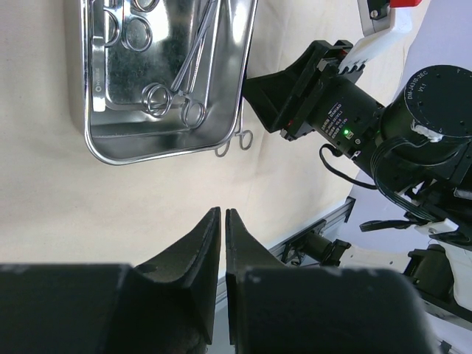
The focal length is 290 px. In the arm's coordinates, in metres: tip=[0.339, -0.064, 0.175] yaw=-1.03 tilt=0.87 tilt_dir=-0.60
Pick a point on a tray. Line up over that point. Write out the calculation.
Tray: at (123, 136)
Spot straight below the gripper: (94, 131)
Offset right in the image ≈ 0.024 m
Offset up in the image ≈ -0.012 m
Image right, in the arm's axes = (cos(yaw), sin(yaw)) = (cos(-1.03), sin(-1.03)) = (0.515, -0.857)
Image up, in the arm's axes = (-sin(yaw), cos(yaw)) = (0.857, 0.515)
Move = offset right · image right + offset up · image up = 0.024 · (0.515, -0.857) + (-0.012) · (0.857, 0.515) = (0.002, -0.027) m
Target = tip + move = (0.339, -0.064) + (0.002, -0.027) = (0.341, -0.091) m
Distance to move = √(0.002² + (-0.027)²) = 0.027 m
Lined up before the move (within 0.02 m)? 0.027 ≥ 0.02, so no
